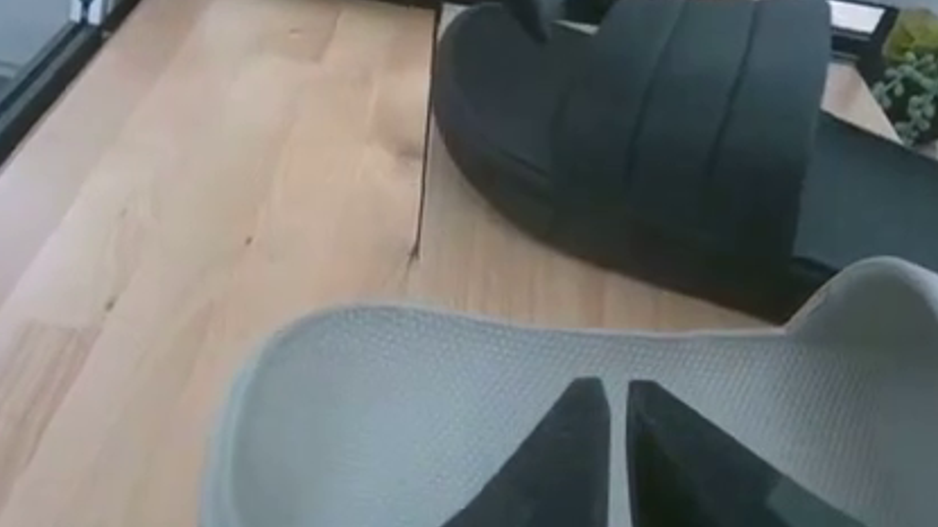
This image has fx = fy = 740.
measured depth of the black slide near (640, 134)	7.9 inches
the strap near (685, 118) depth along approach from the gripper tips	4.3 inches
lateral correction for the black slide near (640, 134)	right by 0.5 inches
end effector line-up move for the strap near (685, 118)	right by 1.0 inches and up by 1.2 inches
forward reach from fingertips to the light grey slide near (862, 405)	1.7 inches
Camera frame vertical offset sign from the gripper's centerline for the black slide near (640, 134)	up
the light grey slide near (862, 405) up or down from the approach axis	down
